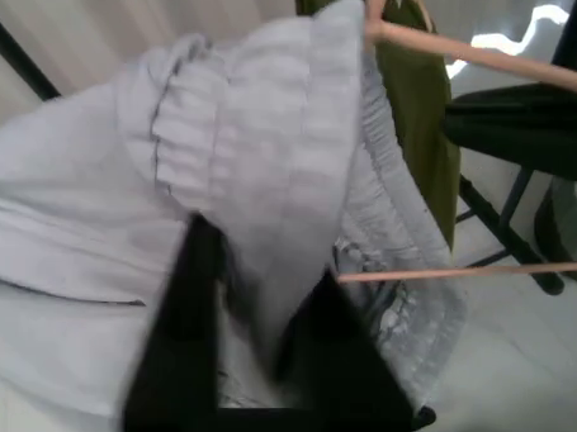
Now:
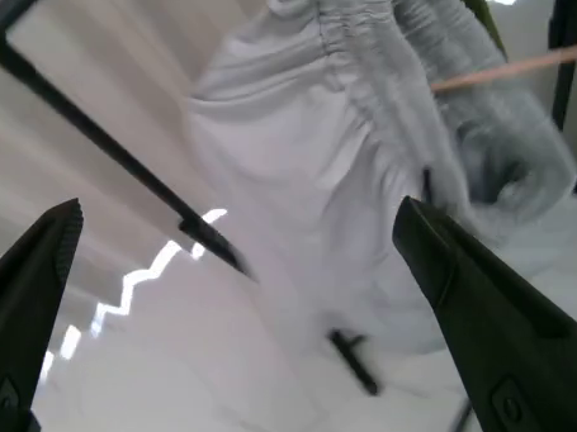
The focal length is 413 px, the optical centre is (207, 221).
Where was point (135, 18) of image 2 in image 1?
out of view
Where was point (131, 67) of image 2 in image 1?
[126, 31]
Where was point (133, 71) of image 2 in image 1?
[128, 36]
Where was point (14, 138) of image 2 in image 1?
out of view
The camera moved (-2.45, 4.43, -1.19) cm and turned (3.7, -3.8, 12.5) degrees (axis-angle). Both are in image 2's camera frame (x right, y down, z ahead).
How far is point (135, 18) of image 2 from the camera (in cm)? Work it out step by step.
Same point in image 1: out of view, so can't triangulate
Estimated depth ~ 105.0 cm
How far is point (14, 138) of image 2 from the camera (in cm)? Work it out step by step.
Same point in image 1: out of view, so can't triangulate
Estimated depth ~ 110.4 cm
